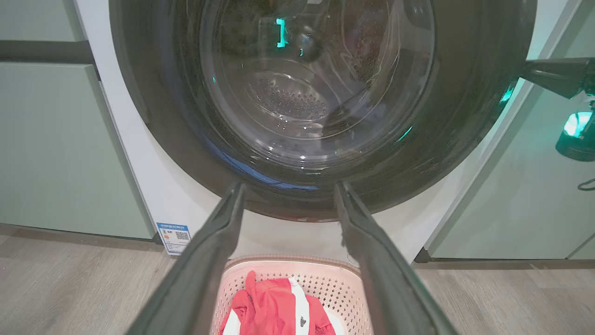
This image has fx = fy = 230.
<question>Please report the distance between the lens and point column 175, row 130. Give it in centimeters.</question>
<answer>33.6 centimeters</answer>
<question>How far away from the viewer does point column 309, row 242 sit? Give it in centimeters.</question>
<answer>51.7 centimeters</answer>
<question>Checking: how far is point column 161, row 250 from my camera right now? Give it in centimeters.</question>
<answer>61.2 centimeters</answer>
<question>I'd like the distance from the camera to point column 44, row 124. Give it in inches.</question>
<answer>14.3 inches</answer>
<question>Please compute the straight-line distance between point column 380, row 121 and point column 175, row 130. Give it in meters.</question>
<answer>0.314 meters</answer>
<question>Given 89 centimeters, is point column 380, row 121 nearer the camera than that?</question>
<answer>yep</answer>
